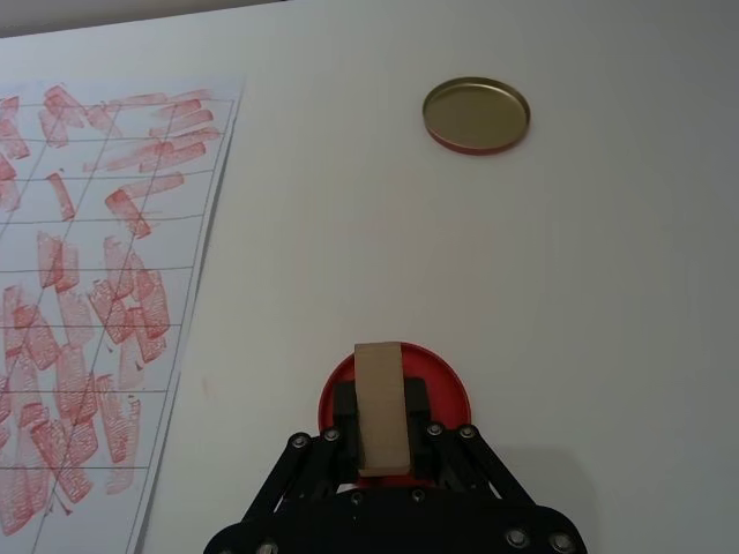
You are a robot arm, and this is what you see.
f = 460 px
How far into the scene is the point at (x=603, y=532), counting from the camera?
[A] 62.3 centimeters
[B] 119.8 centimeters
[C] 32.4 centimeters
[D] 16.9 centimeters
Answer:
[D] 16.9 centimeters
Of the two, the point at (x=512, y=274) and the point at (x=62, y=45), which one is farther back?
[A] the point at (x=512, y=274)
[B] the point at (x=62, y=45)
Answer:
[B] the point at (x=62, y=45)
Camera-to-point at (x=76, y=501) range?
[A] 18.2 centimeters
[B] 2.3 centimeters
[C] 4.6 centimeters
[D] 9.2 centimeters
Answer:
[A] 18.2 centimeters
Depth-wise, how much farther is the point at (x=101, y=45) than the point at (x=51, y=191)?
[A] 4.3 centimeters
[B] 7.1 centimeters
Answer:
[B] 7.1 centimeters
